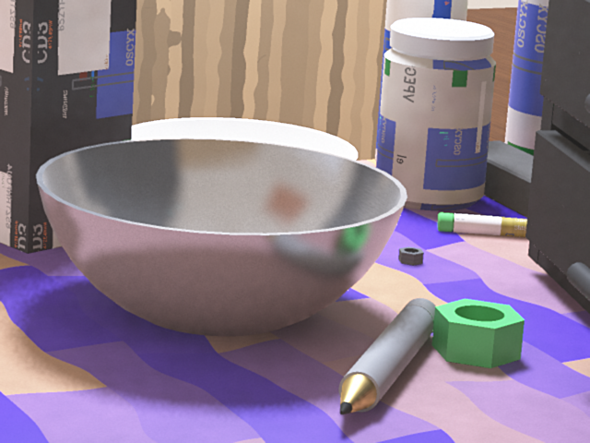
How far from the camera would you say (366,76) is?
5.481 ft

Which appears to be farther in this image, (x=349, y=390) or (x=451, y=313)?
(x=451, y=313)

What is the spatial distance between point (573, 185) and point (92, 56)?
0.271 meters

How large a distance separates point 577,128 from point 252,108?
0.640 m

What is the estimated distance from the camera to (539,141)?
103.4cm

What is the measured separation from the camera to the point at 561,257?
0.999 m

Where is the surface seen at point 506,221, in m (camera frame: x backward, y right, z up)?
(-1.120, 0.126, 0.000)

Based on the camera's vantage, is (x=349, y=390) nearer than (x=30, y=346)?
Yes

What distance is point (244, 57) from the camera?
160.3 cm

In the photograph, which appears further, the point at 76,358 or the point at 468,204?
the point at 468,204

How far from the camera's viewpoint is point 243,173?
1.029 meters

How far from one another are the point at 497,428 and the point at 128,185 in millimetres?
277

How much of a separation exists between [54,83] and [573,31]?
0.278m

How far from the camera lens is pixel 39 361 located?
0.873 metres

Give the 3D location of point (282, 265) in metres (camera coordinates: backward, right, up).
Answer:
(-0.869, -0.006, -0.020)

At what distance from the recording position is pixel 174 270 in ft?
2.849

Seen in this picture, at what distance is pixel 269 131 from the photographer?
1205 mm

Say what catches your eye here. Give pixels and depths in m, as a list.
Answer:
- marker [386,357]: 0.856 m
- bowl [220,200]: 1.026 m
